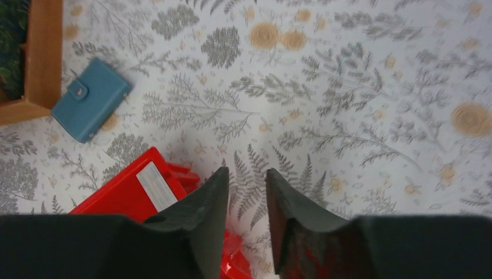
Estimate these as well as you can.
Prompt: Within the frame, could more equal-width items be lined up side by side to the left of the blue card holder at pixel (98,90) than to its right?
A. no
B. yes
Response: A. no

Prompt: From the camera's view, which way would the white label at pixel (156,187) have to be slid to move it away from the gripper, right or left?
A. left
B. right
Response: A. left

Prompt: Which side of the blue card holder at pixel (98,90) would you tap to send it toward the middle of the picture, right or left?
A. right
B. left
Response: B. left

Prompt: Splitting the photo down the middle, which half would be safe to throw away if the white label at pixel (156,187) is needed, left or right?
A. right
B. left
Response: A. right

